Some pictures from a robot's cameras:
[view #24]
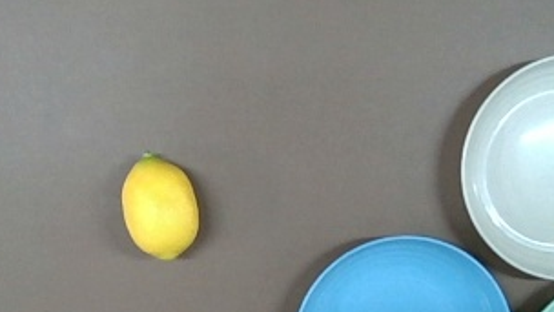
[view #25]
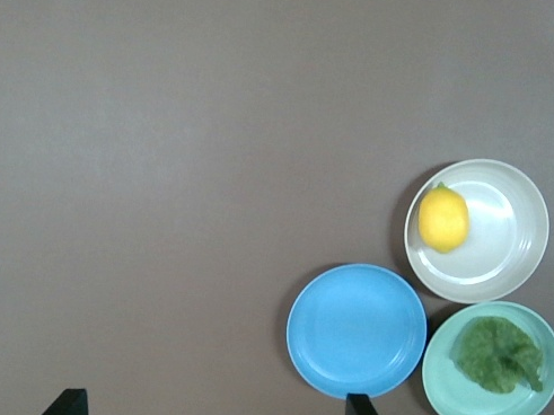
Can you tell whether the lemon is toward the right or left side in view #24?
left

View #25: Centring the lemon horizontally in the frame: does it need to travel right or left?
left

